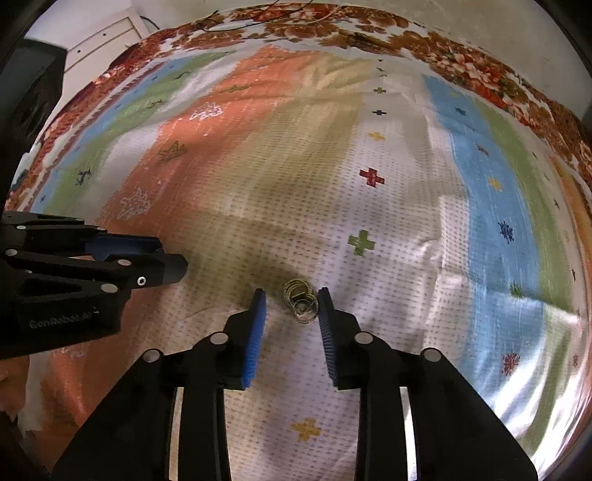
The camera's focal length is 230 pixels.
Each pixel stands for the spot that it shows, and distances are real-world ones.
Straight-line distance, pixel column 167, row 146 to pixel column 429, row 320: twenty-eight centimetres.
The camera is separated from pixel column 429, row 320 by eleven centimetres.
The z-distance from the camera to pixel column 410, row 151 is eighteen centimetres.
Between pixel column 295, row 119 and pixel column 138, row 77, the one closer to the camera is pixel column 295, row 119.
